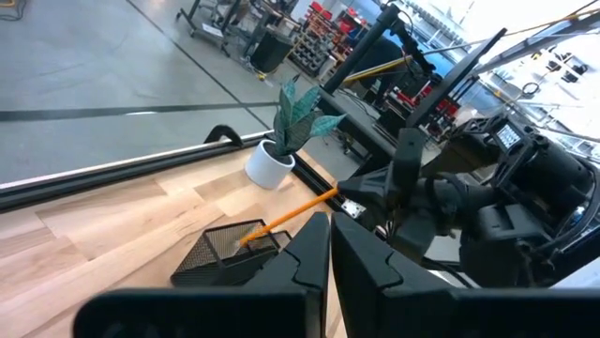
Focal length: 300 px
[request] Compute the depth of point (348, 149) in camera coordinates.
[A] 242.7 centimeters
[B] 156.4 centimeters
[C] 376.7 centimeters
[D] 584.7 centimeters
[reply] C
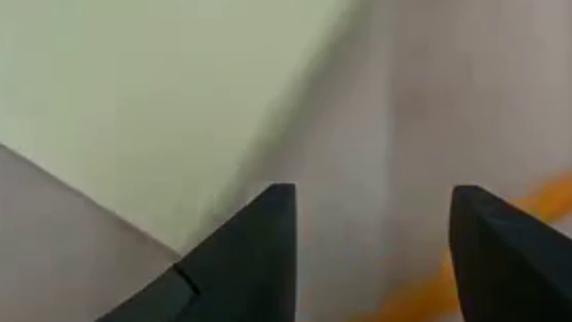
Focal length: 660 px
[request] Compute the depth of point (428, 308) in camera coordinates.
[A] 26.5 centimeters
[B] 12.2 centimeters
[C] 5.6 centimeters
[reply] B
